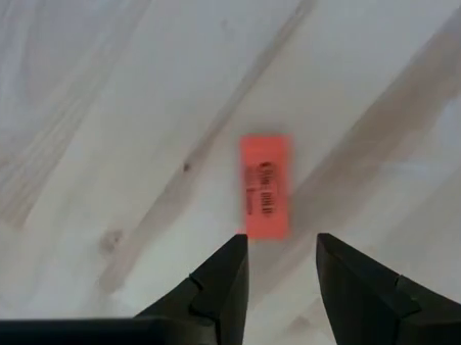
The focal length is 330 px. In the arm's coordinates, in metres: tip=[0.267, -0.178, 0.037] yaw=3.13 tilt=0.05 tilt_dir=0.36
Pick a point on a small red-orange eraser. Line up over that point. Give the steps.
Small red-orange eraser: pixel (265, 201)
Where the gripper would land: (276, 199)
Gap right in the picture ≈ -0.005 m
Gap up in the picture ≈ -0.001 m
Picture right, in the arm's axes = (cos(yaw), sin(yaw)) = (cos(3.13), sin(3.13)) = (-1.000, 0.012)
Picture up, in the arm's axes = (-sin(yaw), cos(yaw)) = (-0.012, -1.000)
Move = gap right · picture right + gap up · picture up = -0.005 · (-1.000, 0.012) + (-0.001) · (-0.012, -1.000) = (0.005, 0.001) m
Goal = tip + move = (0.267, -0.178) + (0.005, 0.001) = (0.272, -0.177) m
Length of the move = √(0.005² + 0.001²) = 0.005 m
Already lined up (within 0.02 m)? 0.005 < 0.02, so yes
